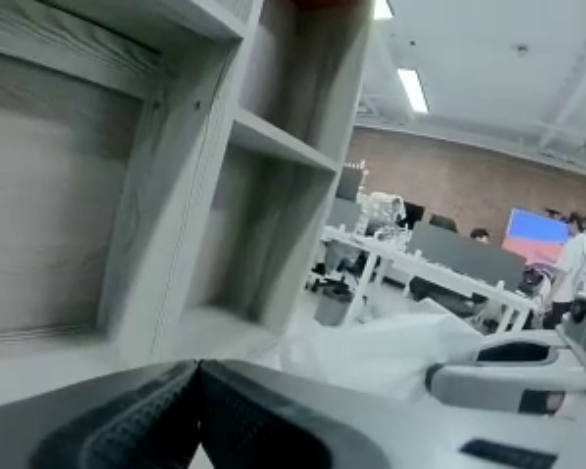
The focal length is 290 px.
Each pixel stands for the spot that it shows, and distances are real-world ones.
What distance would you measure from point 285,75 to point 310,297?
2681 millimetres

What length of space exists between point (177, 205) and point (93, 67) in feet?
0.51

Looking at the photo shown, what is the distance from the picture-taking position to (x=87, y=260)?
27.0 centimetres

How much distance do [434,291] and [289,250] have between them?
267.9cm

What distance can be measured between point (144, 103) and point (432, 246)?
2248 mm

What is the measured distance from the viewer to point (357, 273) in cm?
351.8

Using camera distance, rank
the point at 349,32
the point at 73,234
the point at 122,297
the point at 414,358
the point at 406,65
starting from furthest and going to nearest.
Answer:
1. the point at 406,65
2. the point at 349,32
3. the point at 122,297
4. the point at 73,234
5. the point at 414,358

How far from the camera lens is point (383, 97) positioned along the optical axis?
4.37 meters

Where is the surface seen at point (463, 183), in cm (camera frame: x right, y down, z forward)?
(264.3, -73.9, 454.9)

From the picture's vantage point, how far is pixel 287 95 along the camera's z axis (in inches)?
18.69

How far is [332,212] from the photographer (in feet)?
8.25

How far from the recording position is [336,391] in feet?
0.28

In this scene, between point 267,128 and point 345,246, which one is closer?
point 267,128

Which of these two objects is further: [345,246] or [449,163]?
[449,163]

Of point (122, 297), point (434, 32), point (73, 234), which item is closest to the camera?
point (73, 234)

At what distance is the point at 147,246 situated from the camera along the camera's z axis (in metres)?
0.26

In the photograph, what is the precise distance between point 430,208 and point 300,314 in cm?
319.1

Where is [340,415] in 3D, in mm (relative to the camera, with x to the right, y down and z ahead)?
(14, 45, 71)

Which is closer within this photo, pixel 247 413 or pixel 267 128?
pixel 247 413

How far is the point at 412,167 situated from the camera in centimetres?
482.6

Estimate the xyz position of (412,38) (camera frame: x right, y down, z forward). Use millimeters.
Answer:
(1364, -1985, 2844)

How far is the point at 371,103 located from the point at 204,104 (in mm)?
4870

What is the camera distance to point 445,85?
3.64 metres
